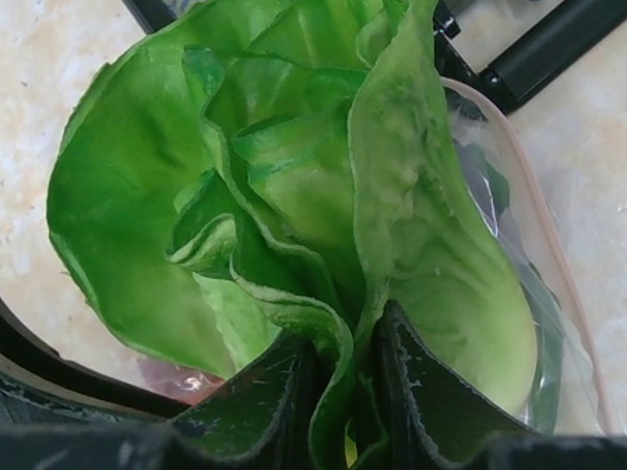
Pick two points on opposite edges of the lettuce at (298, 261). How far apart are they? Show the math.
Actual span ≈ 10.1 cm
Edges: (102, 317), (477, 210)
Apparent span = √((477 − 102)² + (317 − 210)²) = 390 px
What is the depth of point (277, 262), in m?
0.127
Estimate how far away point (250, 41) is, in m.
0.161
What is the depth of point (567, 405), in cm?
29.0
